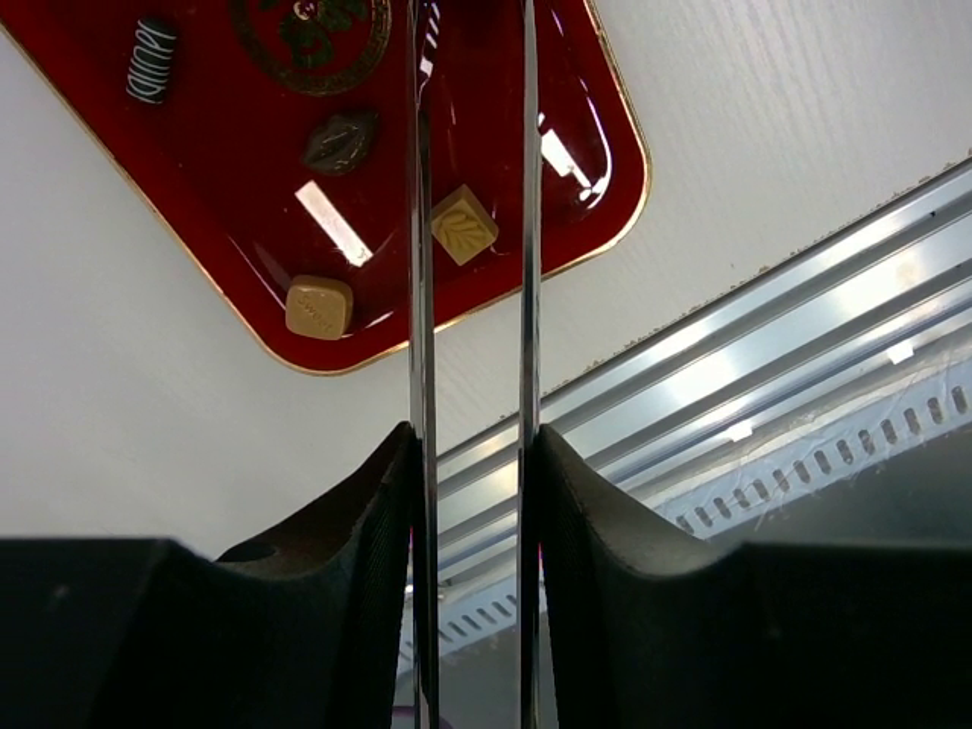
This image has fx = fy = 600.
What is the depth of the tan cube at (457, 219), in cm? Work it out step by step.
Physical size ≈ 2.3 cm
Edges: (444, 201), (481, 251)
Apparent size = √((481 − 444)² + (251 − 201)²) = 62 px
Distance = focal length × physical size ÷ apparent size = 600 × 2.3 ÷ 62 = 22.3 cm
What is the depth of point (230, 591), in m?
0.04
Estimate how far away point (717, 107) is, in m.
0.22
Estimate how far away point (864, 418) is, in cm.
28.9
